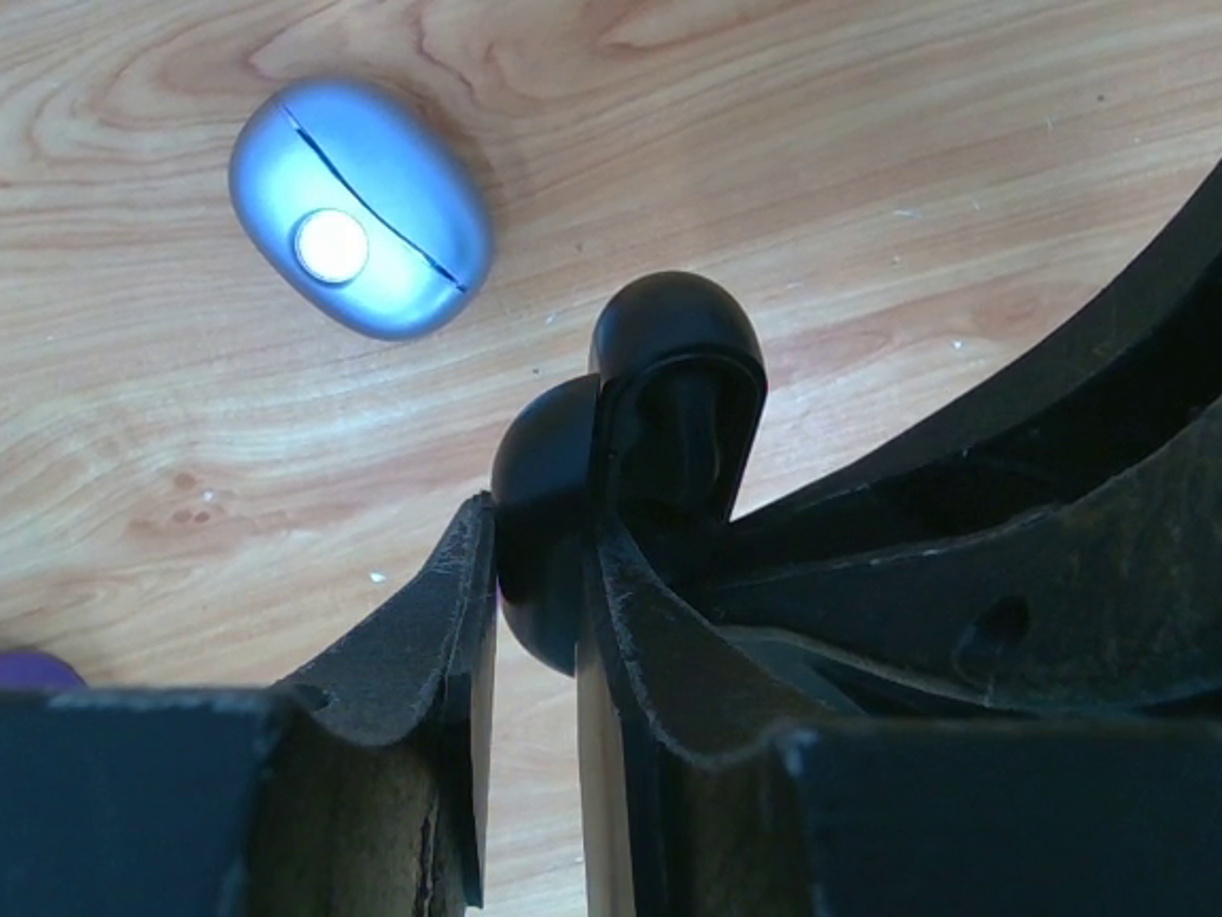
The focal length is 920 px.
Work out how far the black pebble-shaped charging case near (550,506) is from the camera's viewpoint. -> 11.8 centimetres
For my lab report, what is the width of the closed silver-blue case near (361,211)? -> 6.1 centimetres
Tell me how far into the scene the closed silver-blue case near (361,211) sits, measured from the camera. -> 20.1 centimetres
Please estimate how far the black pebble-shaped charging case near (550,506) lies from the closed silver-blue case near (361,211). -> 10.8 centimetres
